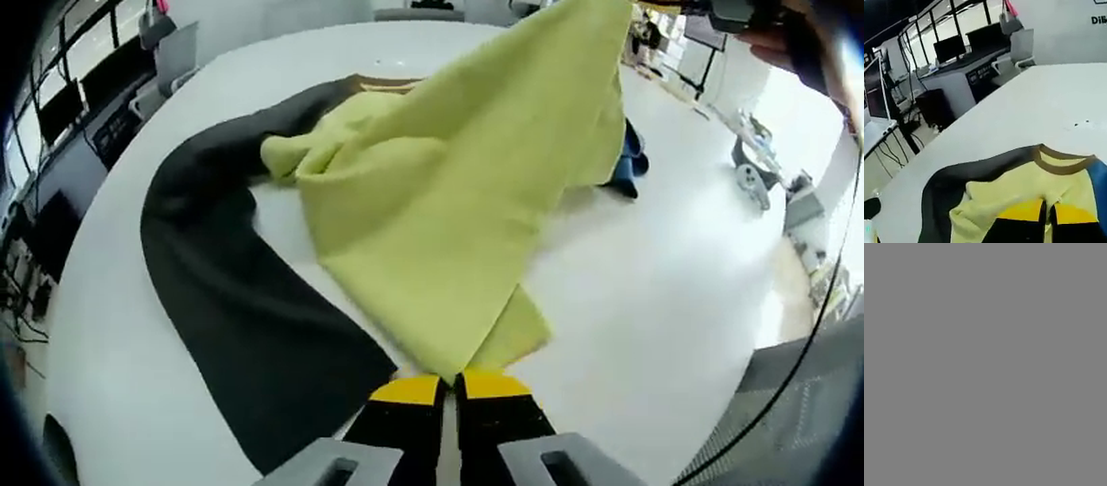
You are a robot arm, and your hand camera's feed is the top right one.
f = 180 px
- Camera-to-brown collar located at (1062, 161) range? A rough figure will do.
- Around 0.4m.
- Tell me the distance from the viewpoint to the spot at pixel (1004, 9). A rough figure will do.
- Around 2.3m.
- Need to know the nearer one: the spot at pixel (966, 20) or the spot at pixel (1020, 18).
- The spot at pixel (1020, 18).
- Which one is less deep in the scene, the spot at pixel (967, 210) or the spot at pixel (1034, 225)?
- The spot at pixel (1034, 225).
